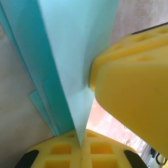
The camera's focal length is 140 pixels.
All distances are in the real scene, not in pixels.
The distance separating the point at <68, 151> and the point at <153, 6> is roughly 159 mm.
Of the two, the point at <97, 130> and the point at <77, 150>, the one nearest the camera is the point at <77, 150>.
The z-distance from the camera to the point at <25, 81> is 57 mm.
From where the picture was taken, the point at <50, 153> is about 63 mm away.
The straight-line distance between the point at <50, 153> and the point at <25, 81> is 35 mm.
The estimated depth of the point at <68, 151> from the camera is 71 mm.
